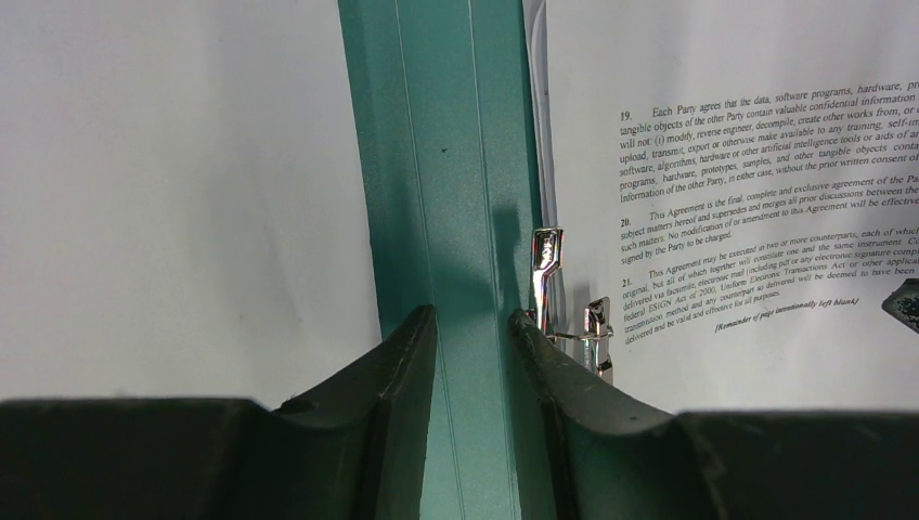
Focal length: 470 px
| the printed page at x=735, y=105 lateral offset from the jaws | 9.5 centimeters to the right |
| the printed page at x=735, y=105 forward offset from the jaw tips along the tool axis | 6.7 centimeters |
